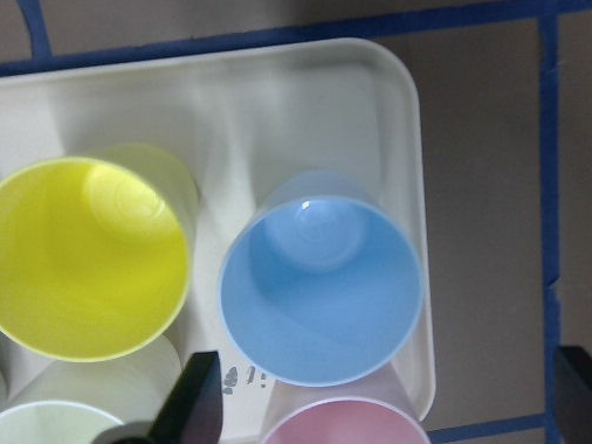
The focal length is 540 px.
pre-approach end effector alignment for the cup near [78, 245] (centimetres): left by 13.0, up by 1.3
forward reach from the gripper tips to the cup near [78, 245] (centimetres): 8.1
